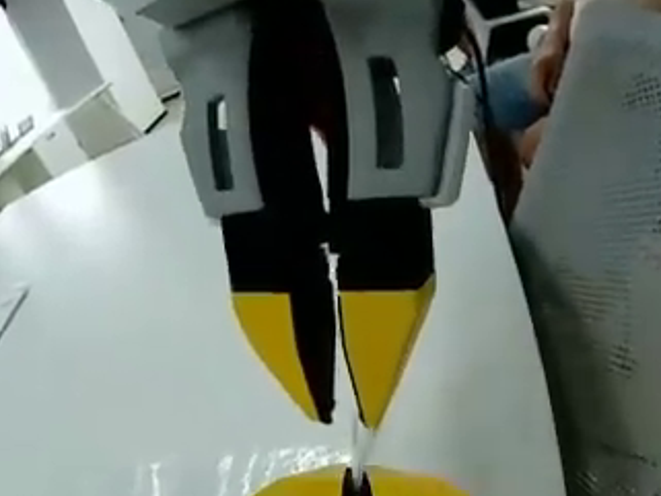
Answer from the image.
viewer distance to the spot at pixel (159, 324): 33 centimetres
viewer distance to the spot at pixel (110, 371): 31 centimetres
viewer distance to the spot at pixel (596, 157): 19 centimetres
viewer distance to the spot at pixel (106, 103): 377 centimetres
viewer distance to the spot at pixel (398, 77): 9 centimetres
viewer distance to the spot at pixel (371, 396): 12 centimetres
